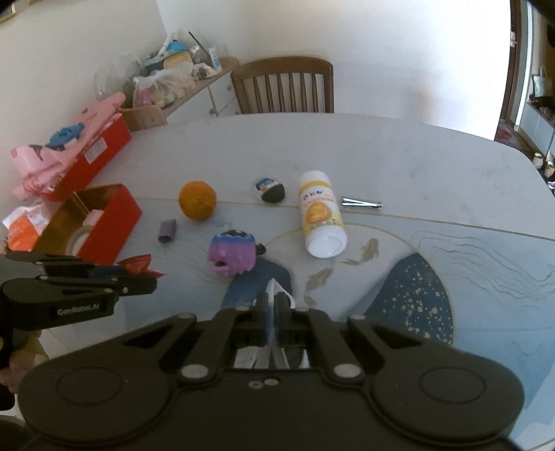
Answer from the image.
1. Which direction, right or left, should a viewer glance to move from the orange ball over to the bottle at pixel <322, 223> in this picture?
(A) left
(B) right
(B)
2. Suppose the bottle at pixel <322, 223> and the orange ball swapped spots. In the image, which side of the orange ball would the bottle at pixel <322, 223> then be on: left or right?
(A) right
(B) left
(B)
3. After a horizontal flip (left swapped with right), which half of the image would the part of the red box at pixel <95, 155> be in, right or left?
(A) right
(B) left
(A)
